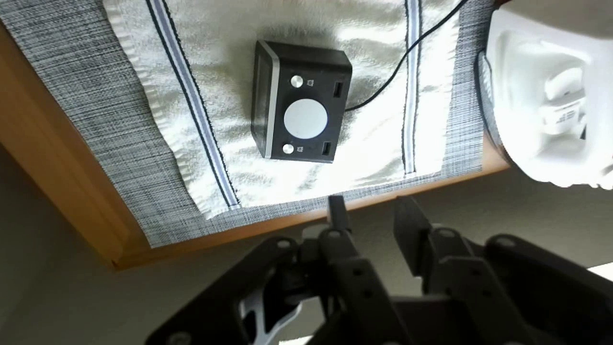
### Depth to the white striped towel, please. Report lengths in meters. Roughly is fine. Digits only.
0.34

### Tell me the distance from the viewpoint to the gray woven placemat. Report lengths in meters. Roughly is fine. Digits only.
0.33

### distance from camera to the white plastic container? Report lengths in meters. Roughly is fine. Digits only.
0.32

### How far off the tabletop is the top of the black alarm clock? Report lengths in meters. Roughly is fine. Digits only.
0.07

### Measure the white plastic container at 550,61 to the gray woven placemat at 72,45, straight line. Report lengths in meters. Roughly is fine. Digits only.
0.44

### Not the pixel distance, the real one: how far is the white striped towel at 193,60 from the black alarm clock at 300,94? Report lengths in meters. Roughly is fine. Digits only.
0.12

